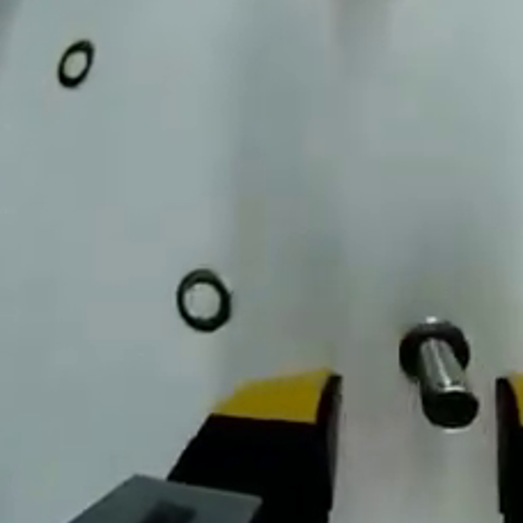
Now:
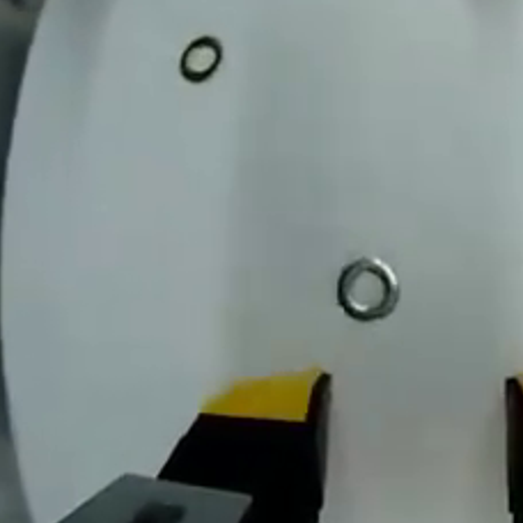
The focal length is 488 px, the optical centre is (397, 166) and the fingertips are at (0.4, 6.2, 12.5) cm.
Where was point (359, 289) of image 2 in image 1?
[201, 299]
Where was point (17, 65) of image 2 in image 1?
out of view
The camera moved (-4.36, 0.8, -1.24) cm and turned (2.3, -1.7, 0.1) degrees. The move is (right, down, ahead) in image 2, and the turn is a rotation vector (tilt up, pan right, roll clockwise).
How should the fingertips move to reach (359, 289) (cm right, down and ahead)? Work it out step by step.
Match in image 1: (201, 299)
Lens distortion: too large to triangulate
Depth by eye ≈ 15.0 cm
Right of the camera = (x - centre x) × depth / focal length = (359 - 397) × 15.0 / 488 = -1.2 cm
Down from the camera = (y - centre y) × depth / focal length = (289 - 166) × 15.0 / 488 = 3.8 cm
From the fingertips = (right, down, depth) - fingertips = (-1.2, 3.8, 15.0) - (0.4, 6.2, 12.5) = (-1.6, -2.4, 2.5) cm
Between the fingers? no
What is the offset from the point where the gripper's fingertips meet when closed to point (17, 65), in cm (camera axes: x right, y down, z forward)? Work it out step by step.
Match in image 1: out of view, so can't triangulate
Depth by eye ≈ 18.7 cm
Right of the camera ≈ -19.2 cm
Down from the camera ≈ -5.1 cm
From the fingertips = (right, down, depth) - fingertips = (-19.2, -5.1, 18.7) - (0.4, 6.2, 12.5) = (-19.6, -11.3, 6.2) cm
Between the fingers? no
